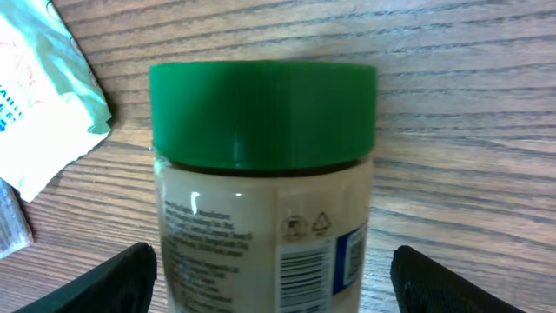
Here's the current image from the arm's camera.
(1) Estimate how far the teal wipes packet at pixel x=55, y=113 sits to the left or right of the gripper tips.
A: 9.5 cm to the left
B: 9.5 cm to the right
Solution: A: 9.5 cm to the left
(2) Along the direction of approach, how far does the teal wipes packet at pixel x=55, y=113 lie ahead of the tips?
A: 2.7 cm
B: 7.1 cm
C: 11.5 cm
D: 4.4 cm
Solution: D: 4.4 cm
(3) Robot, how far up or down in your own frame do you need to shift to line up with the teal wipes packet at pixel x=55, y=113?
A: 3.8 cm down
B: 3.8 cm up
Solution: B: 3.8 cm up
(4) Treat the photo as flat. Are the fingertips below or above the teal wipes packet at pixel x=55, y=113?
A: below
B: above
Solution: A: below
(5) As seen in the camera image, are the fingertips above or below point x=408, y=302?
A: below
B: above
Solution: B: above
